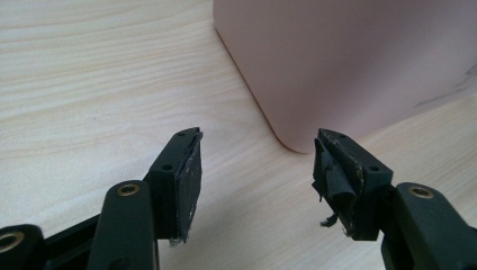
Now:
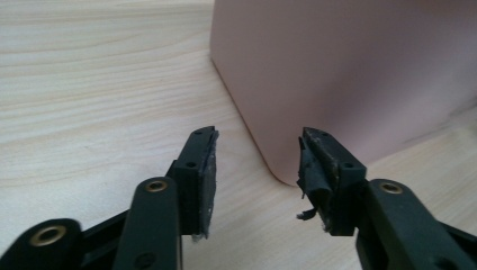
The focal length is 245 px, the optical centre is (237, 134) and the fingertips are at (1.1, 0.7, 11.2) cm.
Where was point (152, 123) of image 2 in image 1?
[157, 94]
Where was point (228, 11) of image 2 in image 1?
out of view
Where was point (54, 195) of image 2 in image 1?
[66, 164]
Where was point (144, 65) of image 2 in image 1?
[147, 37]
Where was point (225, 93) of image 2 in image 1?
[231, 63]
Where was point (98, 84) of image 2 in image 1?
[102, 57]
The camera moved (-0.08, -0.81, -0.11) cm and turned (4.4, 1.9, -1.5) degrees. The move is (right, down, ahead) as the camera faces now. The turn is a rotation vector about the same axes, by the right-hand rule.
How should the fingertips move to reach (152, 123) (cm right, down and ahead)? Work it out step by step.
In image 1: (157, 94)
Lens distortion: small
Corrected for the turn = (157, 94) rotated by (-4.4, -1.9, 1.5) degrees = (150, 111)
Disparity in y = 111 - 123 = -12 px
Pixels from centre = 111 - 134 = -23 px
Depth = (focal length * move down - pixels from centre * move ahead) / disparity = (245 * (-0.81) - (-23) * (-0.11)) / (-12) = (-198.45 - 2.53) / (-12) = -200.98 / (-12) = 16.7 cm
Right of the camera = (x - centre x) * depth / focal length = (152 - 237) * 16.7 / 245 = -5.8 cm
Down from the camera = (y - centre y) * depth / focal length = (123 - 134) * 16.7 / 245 = -0.7 cm
Offset = (right, down, depth) - fingertips = (-5.8, -0.7, 16.7) - (1.1, 0.7, 11.2) = (-6.9, -1.4, 5.5) cm
Would the fingertips close on that exact spot? no
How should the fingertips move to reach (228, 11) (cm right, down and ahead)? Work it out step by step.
In image 1: out of view, so can't triangulate
Depth by eye ~ 16.7 cm
Right of the camera = (x - centre x) * depth / focal length = (228 - 237) * 16.7 / 245 = -0.6 cm
Down from the camera = (y - centre y) * depth / focal length = (11 - 134) * 16.7 / 245 = -8.4 cm
Offset = (right, down, depth) - fingertips = (-0.6, -8.4, 16.7) - (1.1, 0.7, 11.2) = (-1.7, -9.1, 5.5) cm
Would the fingertips close on that exact spot? no
